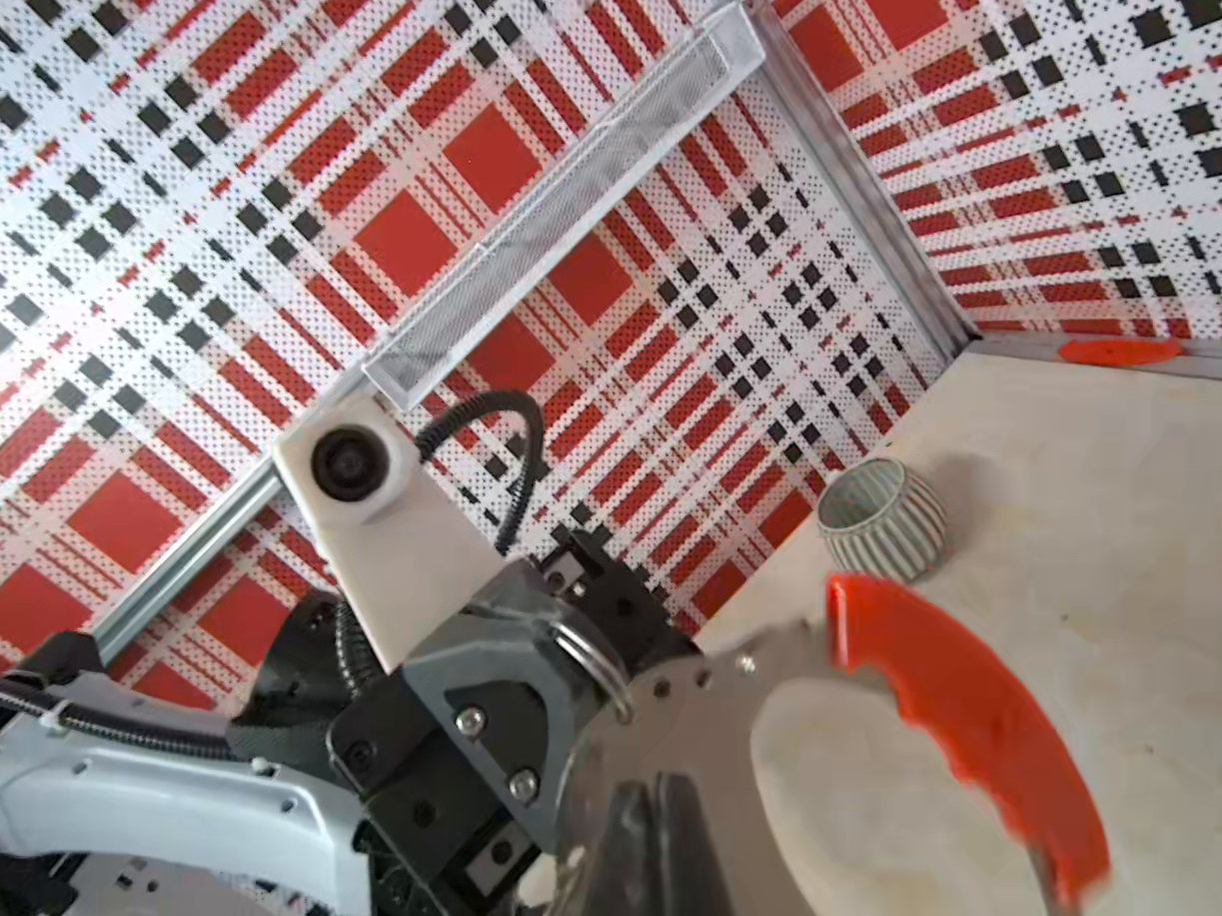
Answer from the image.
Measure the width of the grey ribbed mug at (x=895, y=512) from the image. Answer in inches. 3.8 in
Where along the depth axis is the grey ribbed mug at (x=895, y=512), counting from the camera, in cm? 53.9 cm
